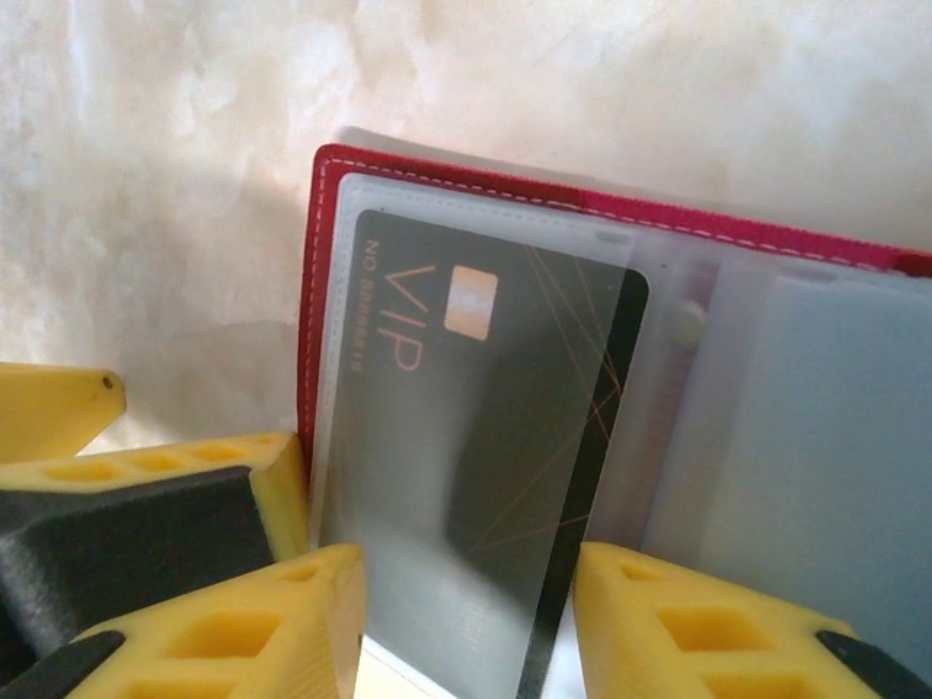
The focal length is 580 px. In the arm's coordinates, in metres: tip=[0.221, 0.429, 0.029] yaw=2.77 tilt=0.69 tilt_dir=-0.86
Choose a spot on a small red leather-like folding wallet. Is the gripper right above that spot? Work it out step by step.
Small red leather-like folding wallet: at (545, 364)
Going straight down, the gripper lands at: (496, 553)
Gap right in the picture ≈ 0.008 m
Gap up in the picture ≈ 0.034 m
Picture right, in the arm's axes = (cos(yaw), sin(yaw)) = (cos(2.77), sin(2.77)) = (-0.932, 0.363)
Picture up, in the arm's axes = (-sin(yaw), cos(yaw)) = (-0.363, -0.932)
Move = gap right × picture right + gap up × picture up = 0.008 × (-0.932, 0.363) + 0.034 × (-0.363, -0.932) = (-0.020, -0.029) m
New position = tip + move = (0.221, 0.429) + (-0.020, -0.029) = (0.201, 0.400) m
Distance to move = √((-0.020)² + (-0.029)²) = 0.035 m
Lined up (within 0.02 m)? 0.035 ≥ 0.02, so no
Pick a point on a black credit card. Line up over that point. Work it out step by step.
Black credit card: at (487, 350)
Going straight down, the gripper lands at: (496, 553)
Gap right in the picture ≈ -0.002 m
Gap up in the picture ≈ 0.036 m
Picture right, in the arm's axes = (cos(yaw), sin(yaw)) = (cos(2.77), sin(2.77)) = (-0.932, 0.363)
Picture up, in the arm's axes = (-sin(yaw), cos(yaw)) = (-0.363, -0.932)
Move = gap right × picture right + gap up × picture up = -0.002 × (-0.932, 0.363) + 0.036 × (-0.363, -0.932) = (-0.011, -0.034) m
New position = tip + move = (0.221, 0.429) + (-0.011, -0.034) = (0.210, 0.395) m
Distance to move = √((-0.011)² + (-0.034)²) = 0.036 m
Lined up before the move (within 0.02 m)? 0.036 ≥ 0.02, so no
